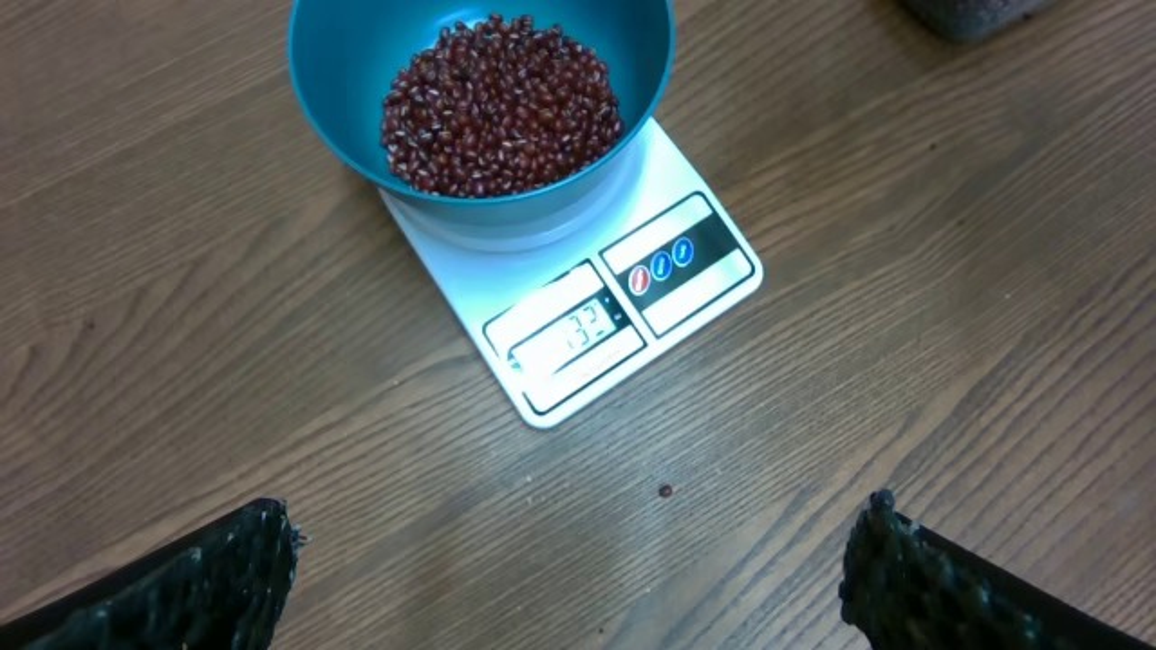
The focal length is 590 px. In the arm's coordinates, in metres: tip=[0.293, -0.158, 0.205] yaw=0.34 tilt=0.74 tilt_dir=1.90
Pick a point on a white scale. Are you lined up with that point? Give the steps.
White scale: pixel (575, 306)
Spot straight below the gripper: (572, 511)
Offset right in the picture: about 0.000 m
Offset up in the picture: about 0.103 m
Picture right, in the arm's axes = (cos(yaw), sin(yaw)) = (cos(0.34), sin(0.34)) = (0.943, 0.333)
Picture up, in the arm's axes = (-sin(yaw), cos(yaw)) = (-0.333, 0.943)
Move = offset right * picture right + offset up * picture up = 0.000 * (0.943, 0.333) + 0.103 * (-0.333, 0.943) = (-0.034, 0.097) m
New position = tip + move = (0.293, -0.158) + (-0.034, 0.097) = (0.259, -0.061) m
Length of the move = sqrt((-0.034)^2 + 0.097^2) = 0.103 m
Lined up (within 0.02 m)? 0.103 >= 0.02, so no
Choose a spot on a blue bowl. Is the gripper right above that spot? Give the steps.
Blue bowl: pixel (354, 37)
Spot straight below the gripper: (572, 511)
Offset right in the picture: about -0.108 m
Offset up in the picture: about 0.220 m
Picture right, in the arm's axes = (cos(yaw), sin(yaw)) = (cos(0.34), sin(0.34)) = (0.943, 0.333)
Picture up, in the arm's axes = (-sin(yaw), cos(yaw)) = (-0.333, 0.943)
Move = offset right * picture right + offset up * picture up = -0.108 * (0.943, 0.333) + 0.220 * (-0.333, 0.943) = (-0.175, 0.171) m
New position = tip + move = (0.293, -0.158) + (-0.175, 0.171) = (0.118, 0.013) m
Length of the move = sqrt((-0.175)^2 + 0.171^2) = 0.245 m
Lined up (within 0.02 m)? 0.245 >= 0.02, so no
